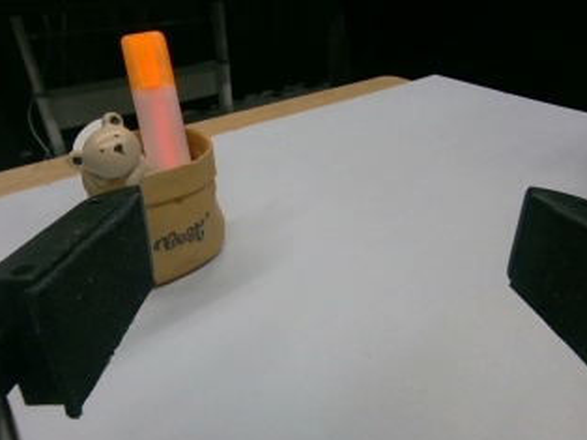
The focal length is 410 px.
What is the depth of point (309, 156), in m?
0.421
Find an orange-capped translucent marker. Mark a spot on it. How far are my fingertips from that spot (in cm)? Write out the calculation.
Where the fingertips would meet: pixel (336, 232), depth: about 11.2 cm
Orange-capped translucent marker: pixel (148, 62), depth: about 24.4 cm
Ahead = object depth - fingertip depth = 24.4 - 11.2 = 13.2 cm
Right of the fingertips: about -10.2 cm
Down from the fingertips: about -10.0 cm
Straight-line distance = sqrt(ahead^2 + right^2 + down^2) = sqrt(13.2^2 + (-10.2)^2 + (-10.0)^2) = 19.4 cm
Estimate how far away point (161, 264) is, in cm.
24.8
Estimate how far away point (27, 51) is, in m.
1.336
